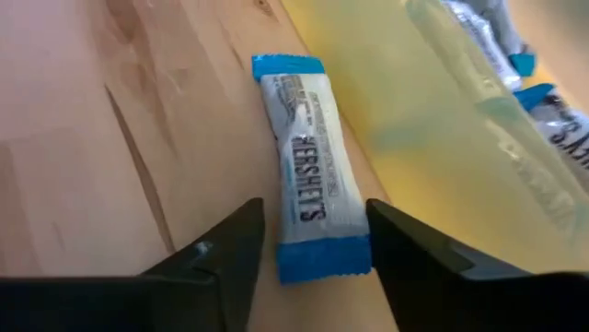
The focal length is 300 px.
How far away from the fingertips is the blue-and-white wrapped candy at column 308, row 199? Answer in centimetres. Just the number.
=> 1.1
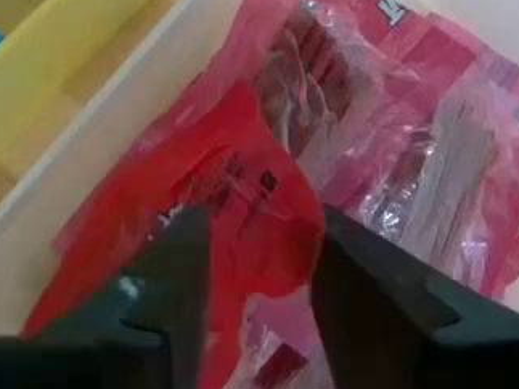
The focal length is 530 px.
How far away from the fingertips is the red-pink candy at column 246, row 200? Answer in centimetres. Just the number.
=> 0.9
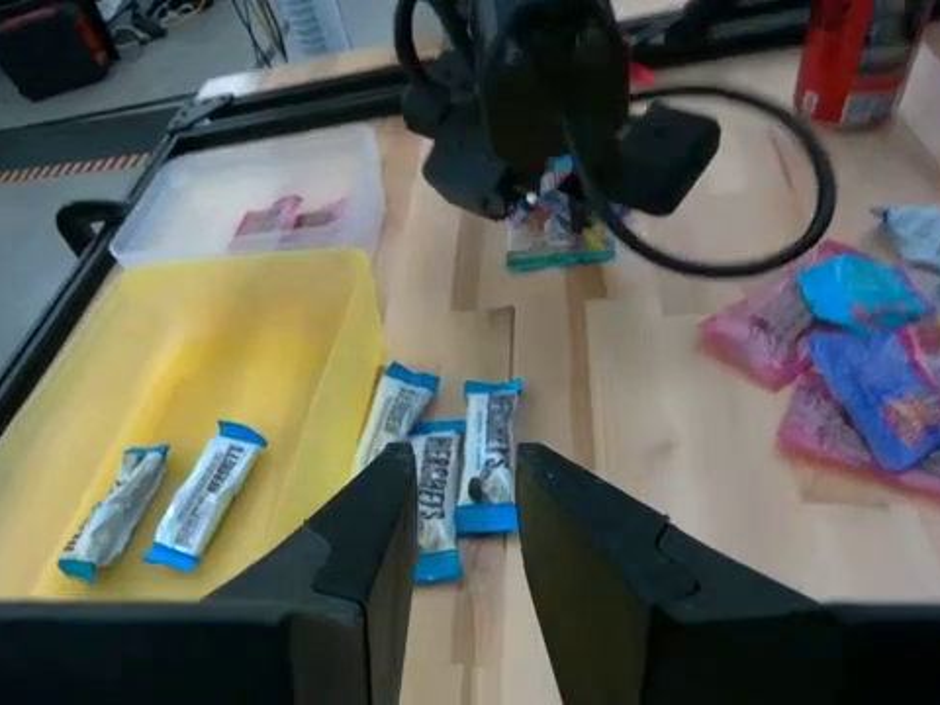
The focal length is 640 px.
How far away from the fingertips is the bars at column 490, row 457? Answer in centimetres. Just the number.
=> 21.3
